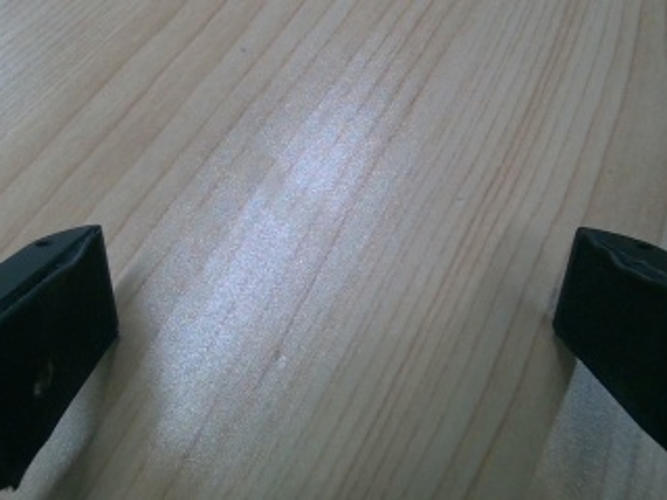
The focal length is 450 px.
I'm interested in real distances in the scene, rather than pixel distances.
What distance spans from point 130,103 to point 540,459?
4.95 inches

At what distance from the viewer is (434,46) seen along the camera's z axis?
0.129 metres

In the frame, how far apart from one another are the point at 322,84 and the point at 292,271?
54 millimetres

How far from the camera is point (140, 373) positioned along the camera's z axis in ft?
0.297

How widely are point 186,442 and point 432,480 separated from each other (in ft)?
0.158

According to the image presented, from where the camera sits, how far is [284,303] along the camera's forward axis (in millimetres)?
98

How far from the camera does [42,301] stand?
6.2 centimetres

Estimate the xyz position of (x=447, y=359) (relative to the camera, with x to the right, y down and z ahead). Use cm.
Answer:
(2.4, 2.3, 9.6)

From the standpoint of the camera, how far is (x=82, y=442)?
85 millimetres

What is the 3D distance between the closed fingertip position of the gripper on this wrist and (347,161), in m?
0.024

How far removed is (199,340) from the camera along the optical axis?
0.094 metres

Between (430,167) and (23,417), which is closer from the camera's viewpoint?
(23,417)

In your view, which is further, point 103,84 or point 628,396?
point 103,84

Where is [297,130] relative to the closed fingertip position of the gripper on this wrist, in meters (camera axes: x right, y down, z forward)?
(-0.013, -0.033, 0.004)

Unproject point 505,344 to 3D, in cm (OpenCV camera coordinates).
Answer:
(3.6, 2.0, 9.8)

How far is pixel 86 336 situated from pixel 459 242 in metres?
0.080

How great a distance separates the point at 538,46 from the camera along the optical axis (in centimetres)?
13.2

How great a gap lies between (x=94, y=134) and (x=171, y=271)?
44mm

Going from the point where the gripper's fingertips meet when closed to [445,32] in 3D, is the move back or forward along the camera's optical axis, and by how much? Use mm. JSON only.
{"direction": "forward", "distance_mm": 20}

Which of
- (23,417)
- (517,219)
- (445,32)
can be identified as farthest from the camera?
(445,32)

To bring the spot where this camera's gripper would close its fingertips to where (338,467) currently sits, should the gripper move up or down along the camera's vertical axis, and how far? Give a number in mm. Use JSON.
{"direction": "down", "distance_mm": 40}

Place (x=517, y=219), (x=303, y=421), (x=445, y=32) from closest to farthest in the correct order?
(x=303, y=421)
(x=517, y=219)
(x=445, y=32)

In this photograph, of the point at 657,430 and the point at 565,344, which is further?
the point at 565,344

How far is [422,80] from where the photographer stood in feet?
0.409

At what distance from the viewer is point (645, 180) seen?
0.382 feet

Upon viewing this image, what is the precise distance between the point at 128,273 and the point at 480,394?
8.0 cm

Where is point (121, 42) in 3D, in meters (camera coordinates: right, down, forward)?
(-0.060, -0.058, 0.123)
